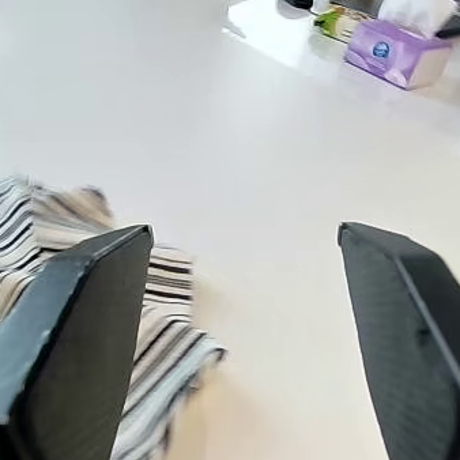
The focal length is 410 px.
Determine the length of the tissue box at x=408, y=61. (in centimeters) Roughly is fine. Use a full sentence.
The span of the tissue box at x=408, y=61 along its longest direction is 16cm.
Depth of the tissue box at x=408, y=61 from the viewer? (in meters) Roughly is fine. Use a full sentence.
The tissue box at x=408, y=61 has a depth from the camera of 0.61m.
